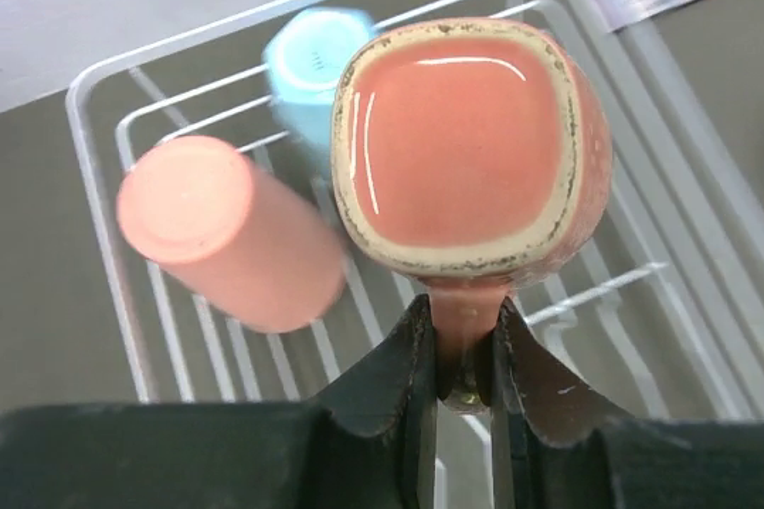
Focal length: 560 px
Query: How wide is the matte pink cup at x=200, y=209, for grasping purposes? In centimeters, please. Leave out the unit.
Result: 6.7
